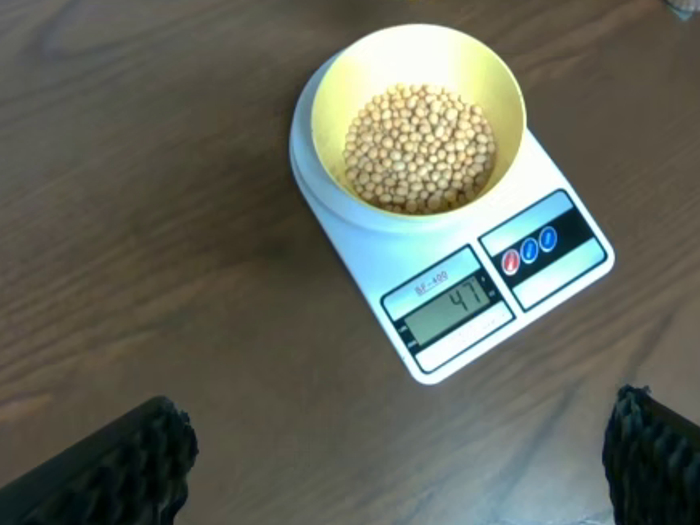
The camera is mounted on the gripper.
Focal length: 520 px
The forward distance from the fingertips along the gripper's axis to the white scale @ [458, 280] is twenty-one centimetres.
The distance from the fingertips to the pale yellow bowl @ [408, 55] is twenty-seven centimetres.
The lateral correction needed for the white scale @ [458, 280] is to the right.
